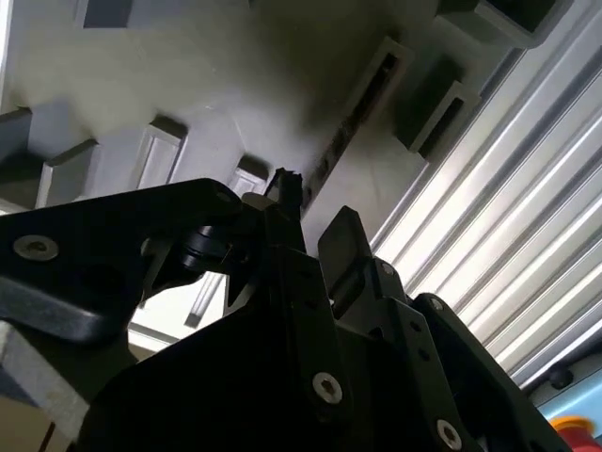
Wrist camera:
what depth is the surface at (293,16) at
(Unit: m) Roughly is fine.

Approximately 0.17 m

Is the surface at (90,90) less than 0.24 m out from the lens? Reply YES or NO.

YES

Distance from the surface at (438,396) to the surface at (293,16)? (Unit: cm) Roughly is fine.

Approximately 16 cm

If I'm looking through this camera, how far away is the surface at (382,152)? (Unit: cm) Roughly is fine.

Approximately 20 cm

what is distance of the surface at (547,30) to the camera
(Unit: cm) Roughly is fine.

Approximately 14 cm

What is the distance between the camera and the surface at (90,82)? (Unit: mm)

Approximately 178 mm

